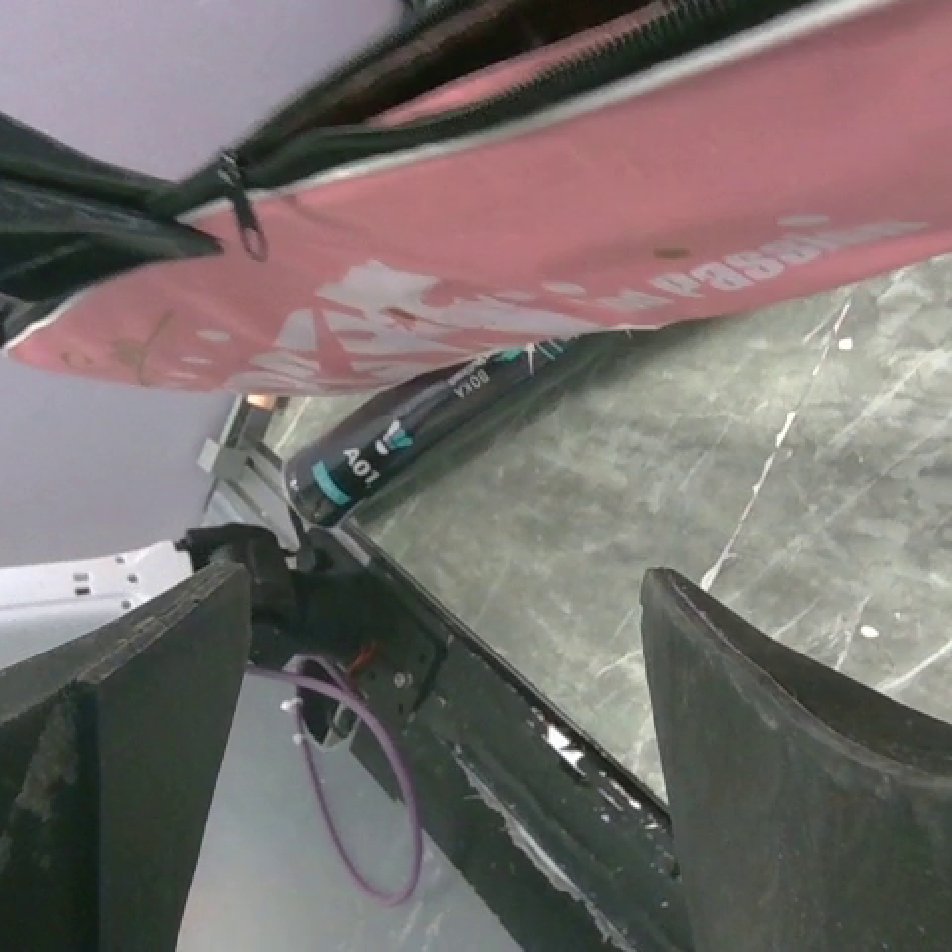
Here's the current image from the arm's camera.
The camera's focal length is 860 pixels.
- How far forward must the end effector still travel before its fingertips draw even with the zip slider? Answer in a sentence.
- The fingertips would draw even with the zip slider after a forward move of 129 mm.
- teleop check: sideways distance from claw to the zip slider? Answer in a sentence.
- To be in line with the zip slider, the fingertips should slide 59 mm left.
